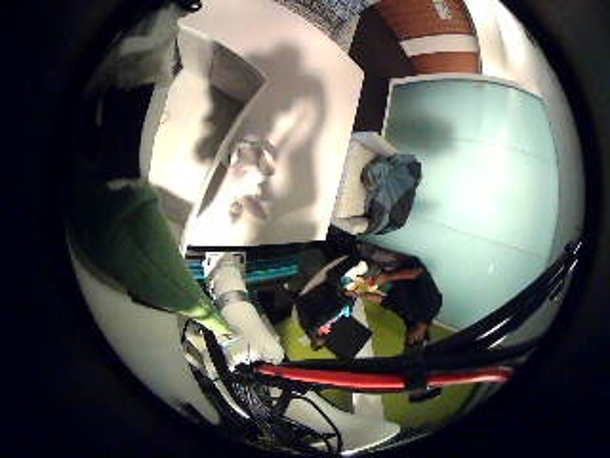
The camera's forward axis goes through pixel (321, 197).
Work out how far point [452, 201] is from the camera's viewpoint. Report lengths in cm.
137.5cm
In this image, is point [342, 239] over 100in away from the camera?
No
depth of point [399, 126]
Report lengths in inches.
81.0in
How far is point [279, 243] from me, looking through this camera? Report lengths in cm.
45.2cm
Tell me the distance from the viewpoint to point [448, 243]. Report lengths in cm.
132.8cm
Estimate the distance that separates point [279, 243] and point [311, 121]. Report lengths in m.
0.415m
